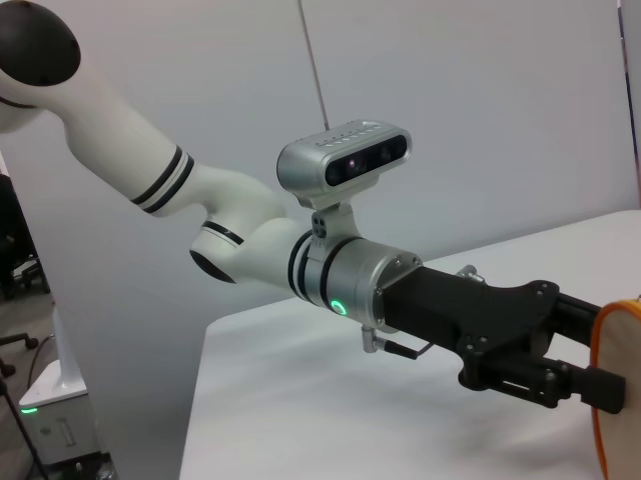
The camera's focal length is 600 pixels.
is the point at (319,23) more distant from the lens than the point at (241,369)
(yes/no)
yes
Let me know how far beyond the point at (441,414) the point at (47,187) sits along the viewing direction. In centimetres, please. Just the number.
30.1
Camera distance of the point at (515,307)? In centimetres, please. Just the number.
38.0
